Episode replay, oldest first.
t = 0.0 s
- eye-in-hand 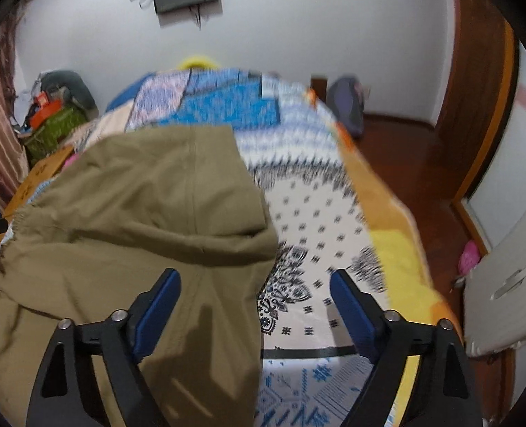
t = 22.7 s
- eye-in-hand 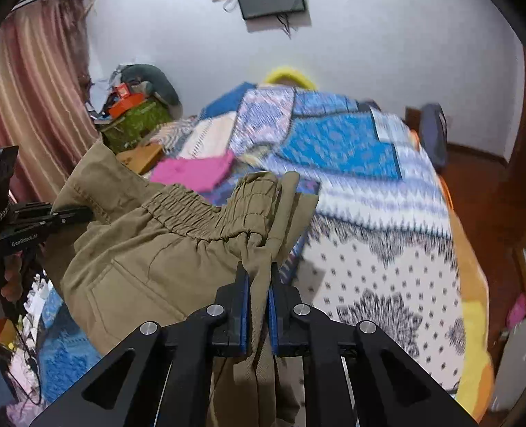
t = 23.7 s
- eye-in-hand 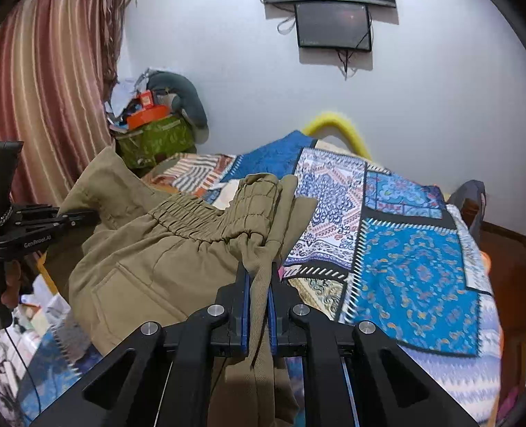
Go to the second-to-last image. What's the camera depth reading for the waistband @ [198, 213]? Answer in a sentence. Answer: The waistband @ [198, 213] has a depth from the camera of 18.5cm.
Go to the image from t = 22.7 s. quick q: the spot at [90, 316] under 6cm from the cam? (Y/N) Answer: N.
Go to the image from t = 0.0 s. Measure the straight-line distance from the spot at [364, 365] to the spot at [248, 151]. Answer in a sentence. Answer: The straight-line distance between the spot at [364, 365] and the spot at [248, 151] is 27.9cm.
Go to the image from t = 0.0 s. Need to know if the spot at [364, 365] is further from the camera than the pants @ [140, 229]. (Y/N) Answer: N.
